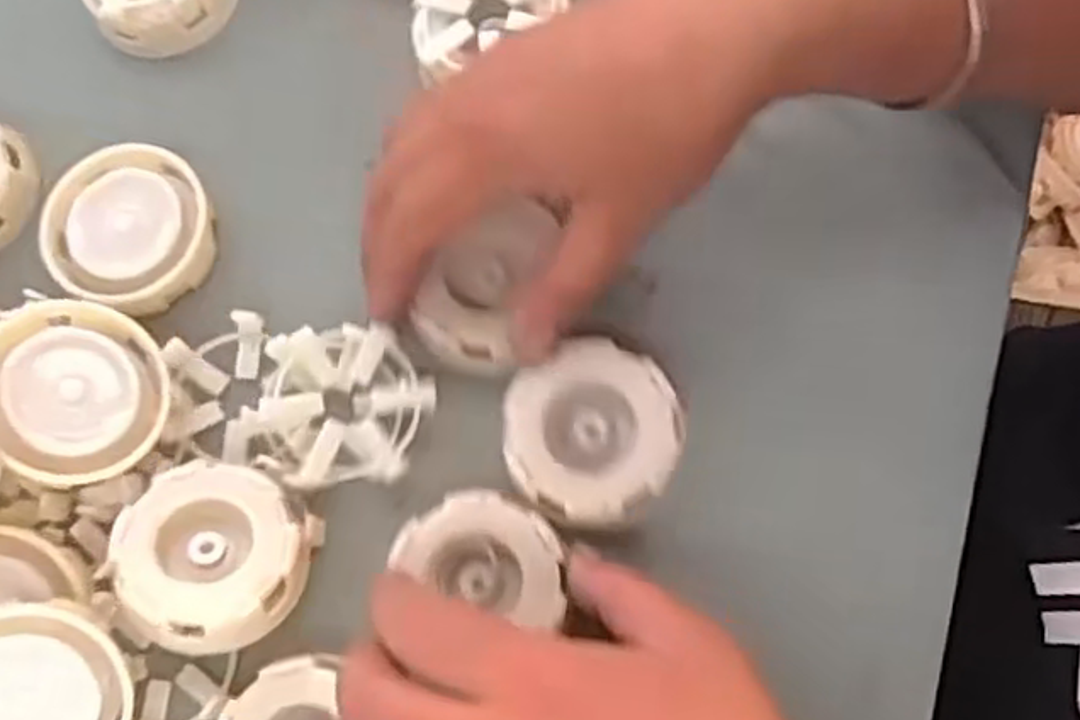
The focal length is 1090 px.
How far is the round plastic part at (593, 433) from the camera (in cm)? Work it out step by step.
Endpoints: (593, 336), (593, 531)
True span ≈ 6.8 cm
Span in pixels = 531 - 336 = 195 px
Depth = focal length · true span / span in pixels = 1090 · 6.8 / 195 = 38.0 cm
